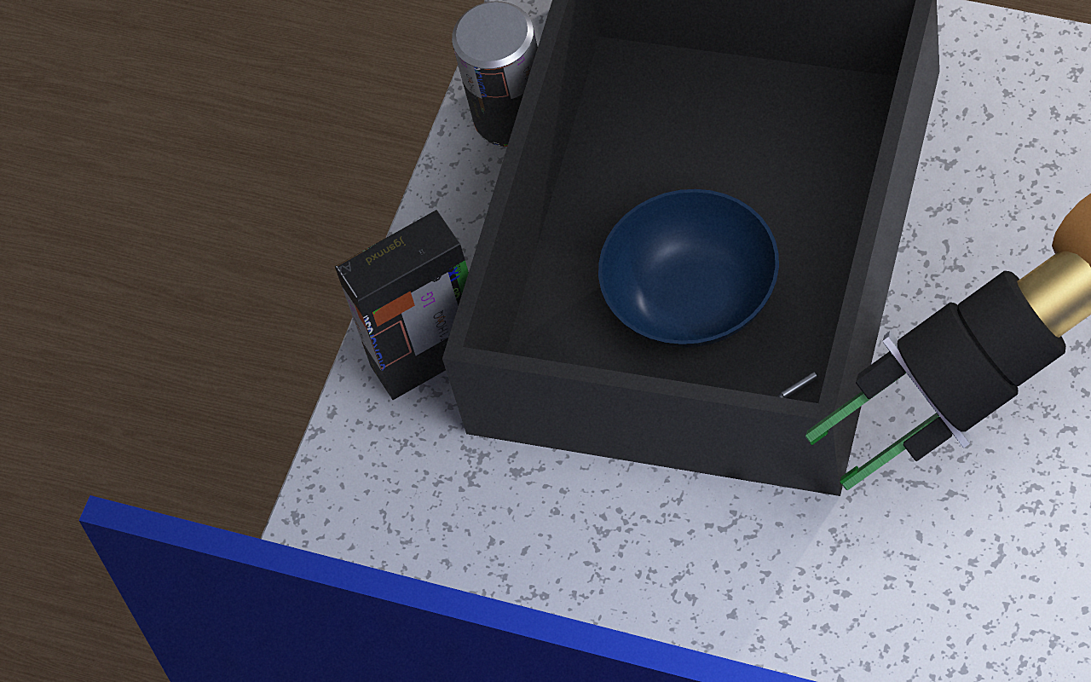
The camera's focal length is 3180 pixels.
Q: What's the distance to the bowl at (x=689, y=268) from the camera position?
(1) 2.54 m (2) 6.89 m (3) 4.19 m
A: (1) 2.54 m
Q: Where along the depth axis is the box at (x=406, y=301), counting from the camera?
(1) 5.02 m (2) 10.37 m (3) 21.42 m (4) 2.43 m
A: (4) 2.43 m
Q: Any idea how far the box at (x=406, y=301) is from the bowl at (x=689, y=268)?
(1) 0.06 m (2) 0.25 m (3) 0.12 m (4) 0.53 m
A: (2) 0.25 m
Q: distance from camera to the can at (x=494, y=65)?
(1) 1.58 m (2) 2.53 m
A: (2) 2.53 m
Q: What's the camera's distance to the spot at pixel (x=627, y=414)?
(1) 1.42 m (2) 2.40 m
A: (2) 2.40 m
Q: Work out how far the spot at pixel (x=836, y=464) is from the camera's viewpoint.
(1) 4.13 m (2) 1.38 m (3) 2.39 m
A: (3) 2.39 m
